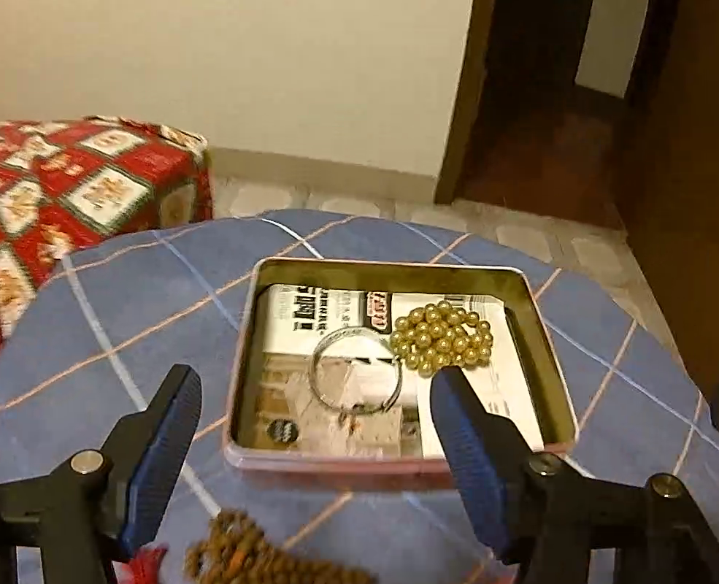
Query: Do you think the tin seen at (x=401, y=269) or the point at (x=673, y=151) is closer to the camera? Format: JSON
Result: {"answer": "tin seen at (x=401, y=269)"}
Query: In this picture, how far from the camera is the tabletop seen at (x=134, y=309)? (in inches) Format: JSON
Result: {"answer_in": 12.1}
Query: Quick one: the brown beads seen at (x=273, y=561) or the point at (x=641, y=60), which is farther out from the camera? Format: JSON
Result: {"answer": "point at (x=641, y=60)"}
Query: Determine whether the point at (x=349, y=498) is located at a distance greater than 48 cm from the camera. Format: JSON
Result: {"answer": false}
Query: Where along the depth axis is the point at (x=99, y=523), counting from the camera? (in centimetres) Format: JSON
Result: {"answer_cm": 6.0}
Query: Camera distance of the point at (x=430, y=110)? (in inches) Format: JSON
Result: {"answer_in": 51.6}
